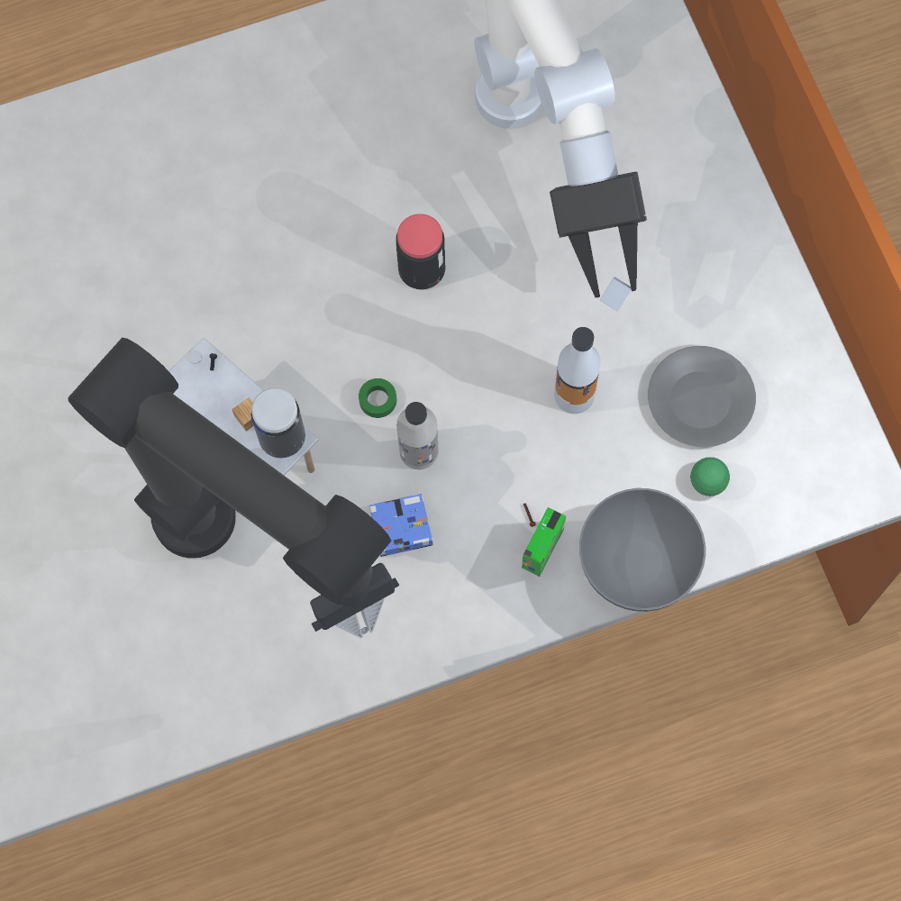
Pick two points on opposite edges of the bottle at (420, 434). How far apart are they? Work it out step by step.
Real size ≈ 5.7 cm
Edges: (397, 436), (437, 434)
Apparent size = √((437 − 397)² + (436 − 434)²) = 40 px
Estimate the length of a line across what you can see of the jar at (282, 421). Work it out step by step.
Real size ≈ 6.2 cm
Edges: (255, 428), (300, 417)
Apparent size = √((300 − 255)² + (428 − 417)²) = 46 px
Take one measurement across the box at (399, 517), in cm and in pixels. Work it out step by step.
Real size ≈ 7.8 cm
Edges: (395, 499), (407, 551)
Apparent size = √((407 − 395)² + (551 − 499)²) = 53 px
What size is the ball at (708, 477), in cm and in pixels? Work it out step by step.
Real size ≈ 5.4 cm
Edges: (696, 490), (723, 463)
Apparent size = √((723 − 696)² + (490 − 463)²) = 38 px
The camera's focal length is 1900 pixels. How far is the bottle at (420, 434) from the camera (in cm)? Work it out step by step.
Depth = focal length × real size / apparent size = 1900 × 5.7 / 40 = 270.8 cm
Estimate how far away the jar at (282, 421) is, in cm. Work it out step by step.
Depth = focal length × real size / apparent size = 1900 × 6.2 / 46 = 256.1 cm
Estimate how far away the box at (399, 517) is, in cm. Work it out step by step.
Depth = focal length × real size / apparent size = 1900 × 7.8 / 53 = 279.6 cm
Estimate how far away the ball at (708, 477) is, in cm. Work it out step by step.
Depth = focal length × real size / apparent size = 1900 × 5.4 / 38 = 270.0 cm
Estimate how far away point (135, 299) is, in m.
2.883
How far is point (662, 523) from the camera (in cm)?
274.1
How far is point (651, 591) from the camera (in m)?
2.723
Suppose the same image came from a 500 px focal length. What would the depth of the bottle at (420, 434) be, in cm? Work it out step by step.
Depth = focal length × real size / apparent size = 500 × 5.7 / 40 = 71.2 cm
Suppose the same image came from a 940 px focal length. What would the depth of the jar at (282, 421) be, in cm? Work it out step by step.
Depth = focal length × real size / apparent size = 940 × 6.2 / 46 = 126.7 cm
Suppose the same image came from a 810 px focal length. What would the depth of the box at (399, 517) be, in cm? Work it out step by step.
Depth = focal length × real size / apparent size = 810 × 7.8 / 53 = 119.2 cm
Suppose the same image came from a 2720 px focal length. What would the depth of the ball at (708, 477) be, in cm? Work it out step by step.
Depth = focal length × real size / apparent size = 2720 × 5.4 / 38 = 386.5 cm
